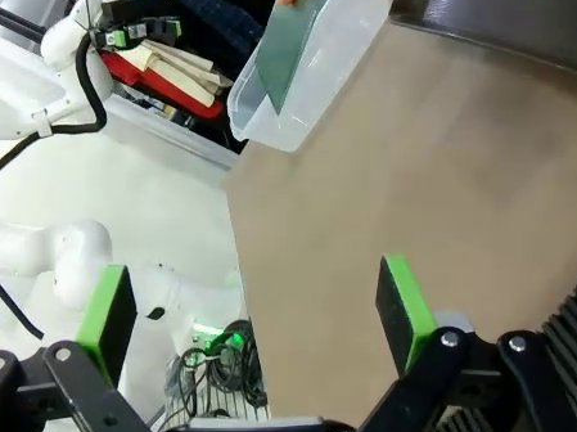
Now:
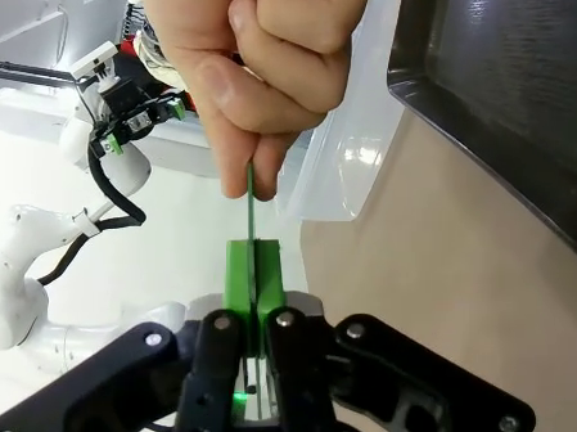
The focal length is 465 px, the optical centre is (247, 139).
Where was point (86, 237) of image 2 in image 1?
[37, 136]
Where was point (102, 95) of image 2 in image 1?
[105, 5]
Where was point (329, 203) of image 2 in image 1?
[280, 128]
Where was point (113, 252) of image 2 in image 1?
[15, 196]
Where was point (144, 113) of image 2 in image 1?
[143, 25]
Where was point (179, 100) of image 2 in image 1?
[177, 22]
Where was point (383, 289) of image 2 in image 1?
[317, 194]
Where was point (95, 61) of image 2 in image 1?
out of view
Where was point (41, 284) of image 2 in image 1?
out of view
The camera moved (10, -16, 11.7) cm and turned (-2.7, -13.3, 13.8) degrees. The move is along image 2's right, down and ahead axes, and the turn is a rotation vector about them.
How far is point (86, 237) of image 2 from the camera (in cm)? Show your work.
Match in image 1: (37, 136)
Lens distortion: too large to triangulate
Depth ≈ 84.0 cm
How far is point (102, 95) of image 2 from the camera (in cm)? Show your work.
Match in image 1: (105, 5)
Lens distortion: too large to triangulate
Depth ≈ 67.2 cm
